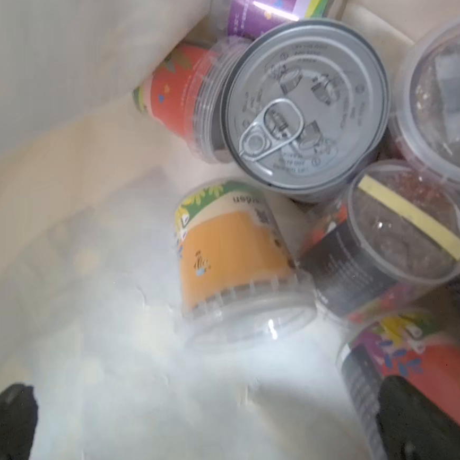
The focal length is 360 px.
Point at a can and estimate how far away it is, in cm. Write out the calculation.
Location: (306, 89)
Edge pixels: (248, 48), (364, 165)
Size in pixels = sqrt((364 - 248)^2 + (165 - 48)^2) = 165 px
True size ≈ 7.7 cm
Depth = focal length * true size / size in pixels = 360 * 7.7 / 165 = 16.8 cm
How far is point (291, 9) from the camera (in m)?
0.19
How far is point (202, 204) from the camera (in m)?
0.19
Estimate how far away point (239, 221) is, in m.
0.18
